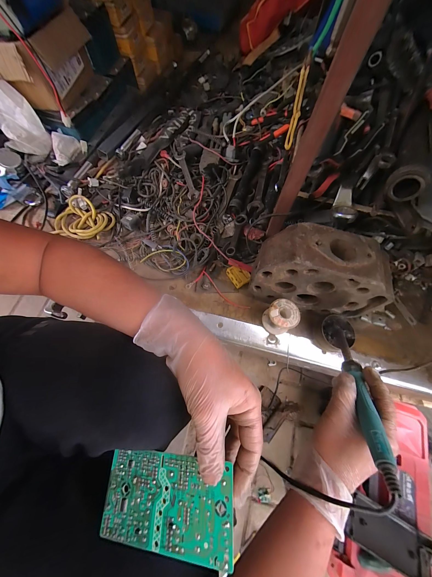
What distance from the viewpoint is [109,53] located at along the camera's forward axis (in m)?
0.550

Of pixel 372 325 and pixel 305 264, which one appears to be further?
pixel 372 325

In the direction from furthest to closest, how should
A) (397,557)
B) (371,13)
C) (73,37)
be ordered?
(73,37)
(397,557)
(371,13)

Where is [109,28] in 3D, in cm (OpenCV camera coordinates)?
(-28.3, -69.1, 54.0)

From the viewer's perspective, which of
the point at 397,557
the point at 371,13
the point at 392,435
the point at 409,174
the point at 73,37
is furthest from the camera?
the point at 73,37

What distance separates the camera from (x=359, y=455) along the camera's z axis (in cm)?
21.0

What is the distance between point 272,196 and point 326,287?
0.249m

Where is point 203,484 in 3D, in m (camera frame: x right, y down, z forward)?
(-0.011, 0.170, 0.176)

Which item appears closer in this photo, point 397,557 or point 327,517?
point 327,517

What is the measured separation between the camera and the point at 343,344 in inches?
13.36

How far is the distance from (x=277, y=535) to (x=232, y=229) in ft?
1.483

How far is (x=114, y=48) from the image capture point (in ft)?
1.844

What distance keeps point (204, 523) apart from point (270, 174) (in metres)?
0.587

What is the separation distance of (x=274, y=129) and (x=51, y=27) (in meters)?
0.503

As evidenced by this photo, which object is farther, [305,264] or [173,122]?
[173,122]

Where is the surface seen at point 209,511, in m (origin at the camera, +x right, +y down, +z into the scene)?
(-0.005, 0.184, 0.168)

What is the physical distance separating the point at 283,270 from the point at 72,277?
275mm

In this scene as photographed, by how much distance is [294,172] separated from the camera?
1.030ft

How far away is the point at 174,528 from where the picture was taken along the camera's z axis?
0.559 ft

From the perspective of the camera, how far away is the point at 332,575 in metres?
0.386

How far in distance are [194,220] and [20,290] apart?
0.317 metres

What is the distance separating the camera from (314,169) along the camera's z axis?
386mm

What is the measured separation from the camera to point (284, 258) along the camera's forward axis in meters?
0.288
